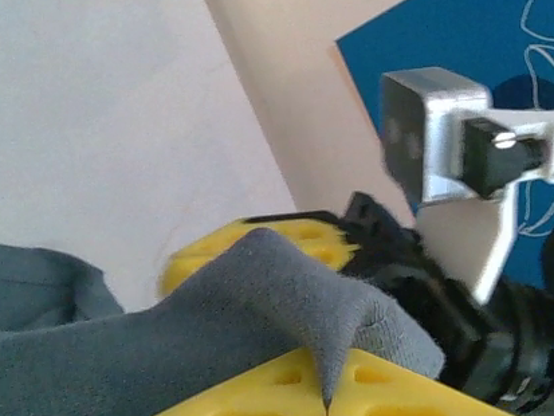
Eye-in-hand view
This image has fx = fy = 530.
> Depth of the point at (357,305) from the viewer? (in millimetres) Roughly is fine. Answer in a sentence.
Seen from the camera, the point at (357,305) lies at a depth of 87 mm.
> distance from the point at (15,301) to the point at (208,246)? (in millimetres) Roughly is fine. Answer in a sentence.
A string stretched from the point at (15,301) to the point at (208,246) would measure 263 mm.
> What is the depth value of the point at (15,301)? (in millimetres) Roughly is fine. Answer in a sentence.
In camera coordinates, the point at (15,301) has a depth of 393 mm.
